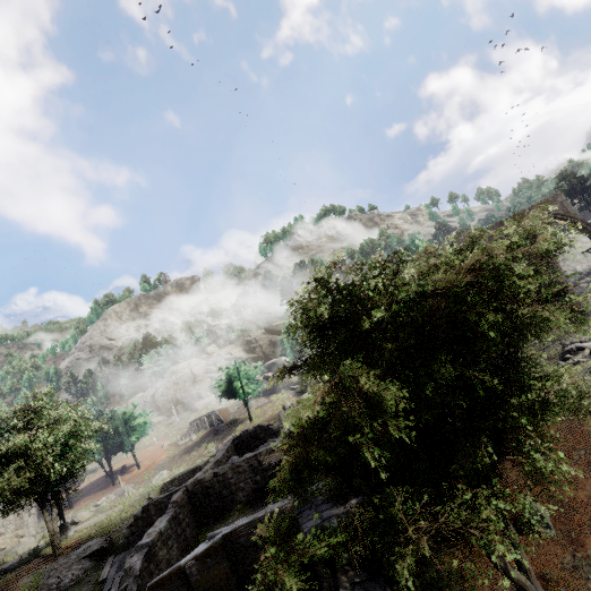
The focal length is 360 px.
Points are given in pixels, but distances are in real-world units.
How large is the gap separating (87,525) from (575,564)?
119 feet

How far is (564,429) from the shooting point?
15266 mm

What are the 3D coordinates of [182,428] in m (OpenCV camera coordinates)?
(-21.22, 25.26, 71.05)

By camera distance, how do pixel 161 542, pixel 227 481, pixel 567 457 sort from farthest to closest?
pixel 227 481 → pixel 161 542 → pixel 567 457

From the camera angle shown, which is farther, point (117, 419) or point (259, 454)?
point (117, 419)

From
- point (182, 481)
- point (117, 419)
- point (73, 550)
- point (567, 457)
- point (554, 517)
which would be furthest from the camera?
point (117, 419)

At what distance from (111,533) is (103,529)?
0.83 metres

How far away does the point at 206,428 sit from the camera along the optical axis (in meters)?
58.9

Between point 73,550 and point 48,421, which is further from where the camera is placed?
point 48,421

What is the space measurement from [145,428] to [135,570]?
154 feet

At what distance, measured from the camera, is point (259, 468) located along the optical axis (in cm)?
2191

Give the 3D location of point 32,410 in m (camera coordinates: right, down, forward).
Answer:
(-18.83, 8.23, 27.37)

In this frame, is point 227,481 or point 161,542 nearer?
point 161,542

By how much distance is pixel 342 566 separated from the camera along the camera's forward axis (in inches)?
260

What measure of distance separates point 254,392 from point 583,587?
4568cm

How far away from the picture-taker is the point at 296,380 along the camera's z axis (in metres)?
64.6

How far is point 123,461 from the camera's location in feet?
222

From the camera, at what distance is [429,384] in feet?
21.3

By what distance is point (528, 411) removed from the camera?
7493 mm

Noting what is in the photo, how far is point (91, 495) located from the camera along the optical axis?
55168 mm

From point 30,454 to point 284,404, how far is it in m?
29.1

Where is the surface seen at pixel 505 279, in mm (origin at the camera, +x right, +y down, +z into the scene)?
(4170, -326, 6956)

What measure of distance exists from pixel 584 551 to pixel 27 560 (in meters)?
36.2
